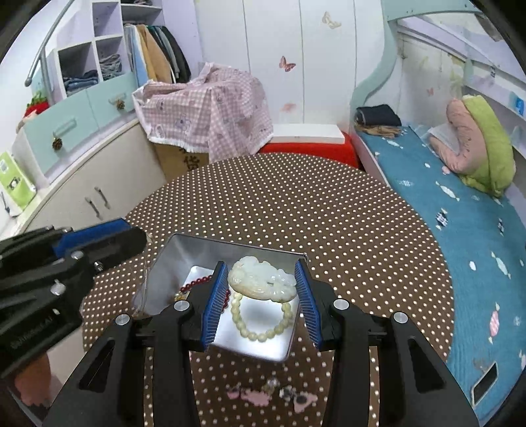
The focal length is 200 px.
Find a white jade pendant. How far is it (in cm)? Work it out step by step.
Position in the image: (261, 279)
Endpoints: (256, 299), (270, 263)
Apparent span = √((270 - 256)² + (299 - 263)²) = 39 px
Real span ≈ 2.4 cm
Depth = focal length × real span / apparent span = 200 × 2.4 / 39 = 12.3 cm
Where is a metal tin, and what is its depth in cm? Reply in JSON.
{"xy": [184, 259], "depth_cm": 23.0}
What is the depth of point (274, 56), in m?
1.136
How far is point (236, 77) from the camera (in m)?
1.019
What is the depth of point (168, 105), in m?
0.807
